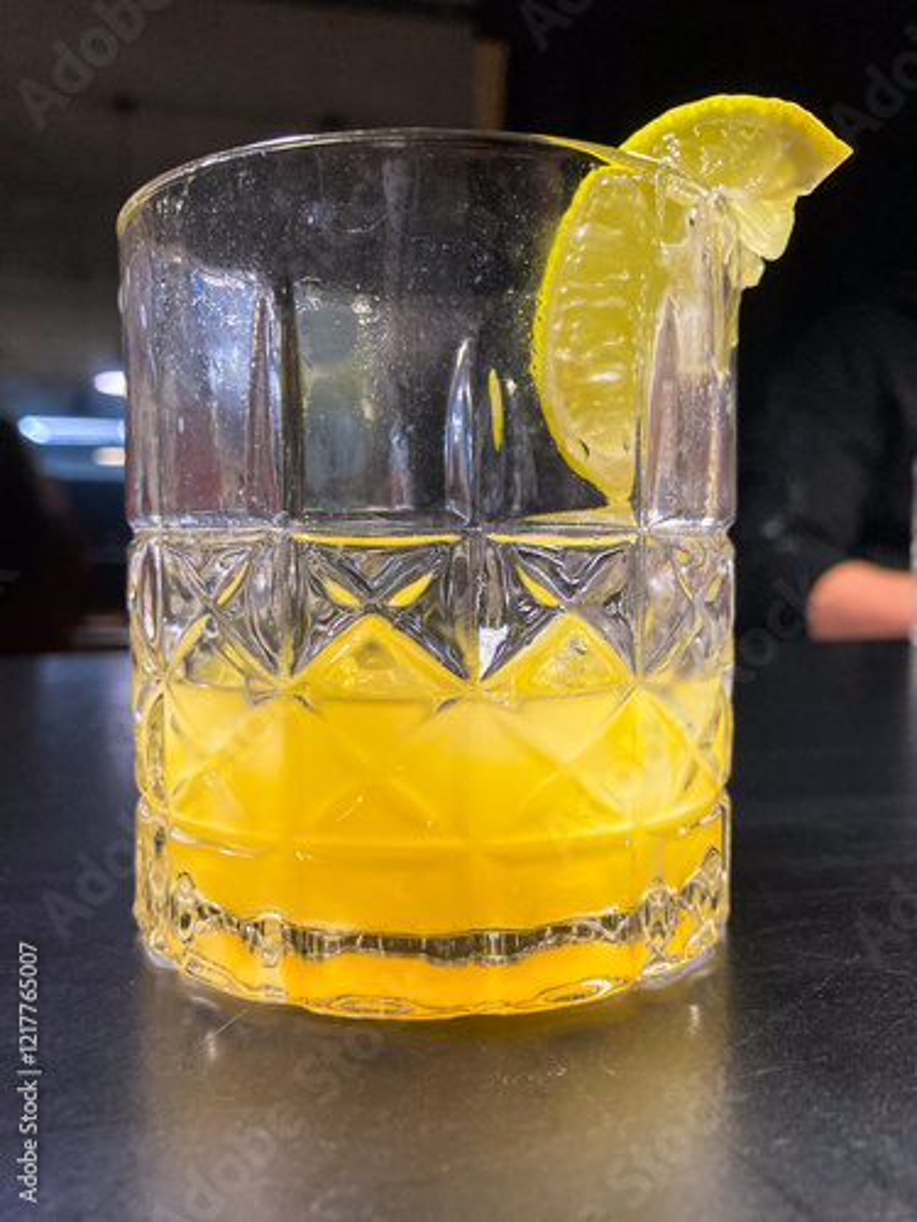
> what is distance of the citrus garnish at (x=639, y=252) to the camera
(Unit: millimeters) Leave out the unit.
197
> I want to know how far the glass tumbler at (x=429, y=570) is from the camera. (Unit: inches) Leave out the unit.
7.7
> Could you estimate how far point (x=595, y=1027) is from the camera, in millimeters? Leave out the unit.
186
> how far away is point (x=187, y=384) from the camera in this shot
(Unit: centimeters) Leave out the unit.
20.2
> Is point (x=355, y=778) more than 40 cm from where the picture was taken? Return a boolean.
False
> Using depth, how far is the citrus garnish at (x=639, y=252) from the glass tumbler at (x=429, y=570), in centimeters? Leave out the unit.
4.2
